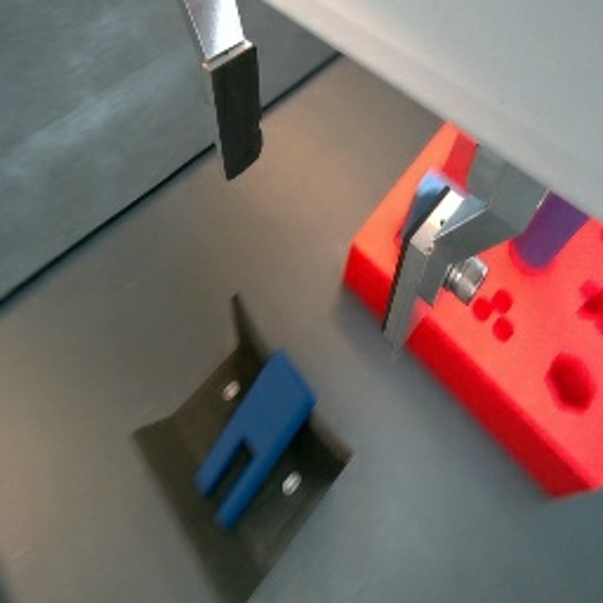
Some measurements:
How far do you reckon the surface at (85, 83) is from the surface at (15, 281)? approx 156 mm
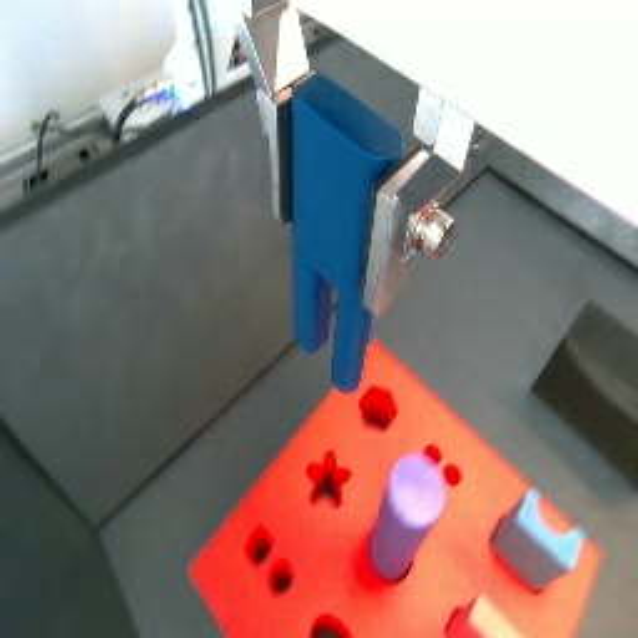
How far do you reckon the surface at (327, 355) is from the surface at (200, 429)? approx 153 mm
